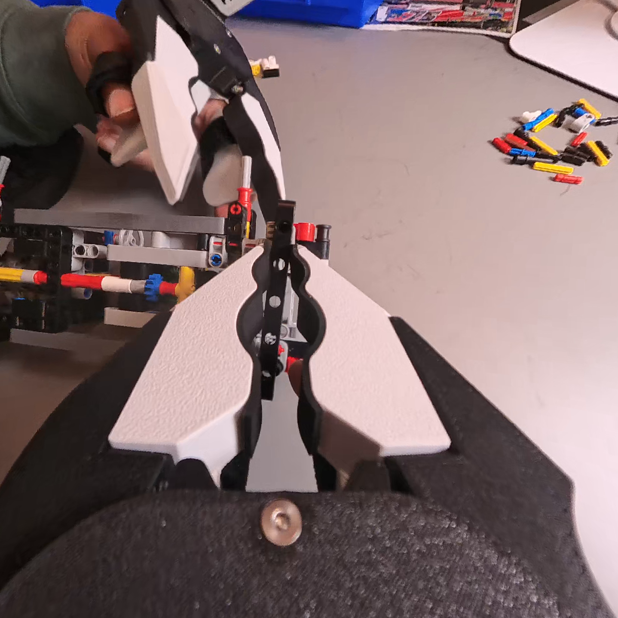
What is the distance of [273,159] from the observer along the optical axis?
7.92 inches

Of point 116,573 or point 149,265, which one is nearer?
point 116,573

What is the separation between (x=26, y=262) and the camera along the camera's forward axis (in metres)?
0.17

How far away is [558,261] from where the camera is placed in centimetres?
22.2

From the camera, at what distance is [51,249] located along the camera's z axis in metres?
0.16

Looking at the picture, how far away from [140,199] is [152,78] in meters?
0.15

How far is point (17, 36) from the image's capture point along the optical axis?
199mm

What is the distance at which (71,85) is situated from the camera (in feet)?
0.71

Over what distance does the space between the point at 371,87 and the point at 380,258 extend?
195mm

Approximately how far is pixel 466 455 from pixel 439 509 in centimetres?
1.5

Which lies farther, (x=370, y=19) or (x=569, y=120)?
(x=370, y=19)

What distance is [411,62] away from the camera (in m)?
0.33

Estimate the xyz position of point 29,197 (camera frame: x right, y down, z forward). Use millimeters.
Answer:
(-227, -92, 257)

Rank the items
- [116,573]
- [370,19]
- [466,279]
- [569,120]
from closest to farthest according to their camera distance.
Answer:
[116,573] < [466,279] < [569,120] < [370,19]

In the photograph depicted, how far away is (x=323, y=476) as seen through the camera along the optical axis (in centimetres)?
17.5

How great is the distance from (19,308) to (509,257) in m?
0.28

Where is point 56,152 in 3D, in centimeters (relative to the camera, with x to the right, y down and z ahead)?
(-22.2, -13.8, 27.6)
